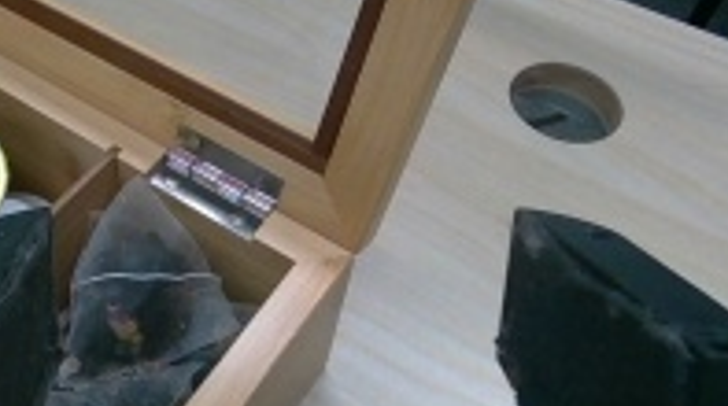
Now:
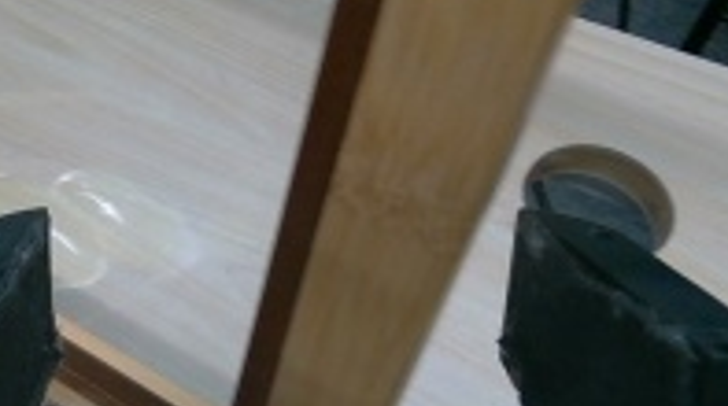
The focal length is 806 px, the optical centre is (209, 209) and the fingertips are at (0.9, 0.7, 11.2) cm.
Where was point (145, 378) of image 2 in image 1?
[262, 110]
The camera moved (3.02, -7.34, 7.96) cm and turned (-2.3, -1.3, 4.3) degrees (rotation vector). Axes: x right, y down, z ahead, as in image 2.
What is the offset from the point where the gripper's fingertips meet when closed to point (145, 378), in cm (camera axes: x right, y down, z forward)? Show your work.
In image 1: (262, 110)
Lens distortion: small
With the camera's turn undone = (262, 110) rotated by (2.3, 1.3, -4.3) degrees = (272, 72)
Disparity in y = 72 − 378 = -306 px
Pixels from centre = 72 − 209 = -137 px
Depth = (focal length × move down − pixels from centre × move ahead) ÷ disparity = (806 × (-7.34) − (-137) × 7.96) ÷ (-306) = (-5916.04 − (-1090.52)) ÷ (-306) = -4825.52 ÷ (-306) = 15.8 cm
Right of the camera = (x − centre x) × depth ÷ focal length = (145 − 209) × 15.8 ÷ 806 = -1.3 cm
Down from the camera = (y − centre y) × depth ÷ focal length = (378 − 209) × 15.8 ÷ 806 = 3.3 cm
Offset = (right, down, depth) − fingertips = (-1.3, 3.3, 15.8) − (0.9, 0.7, 11.2) = (-2.2, 2.6, 4.6) cm
Between the fingers? no
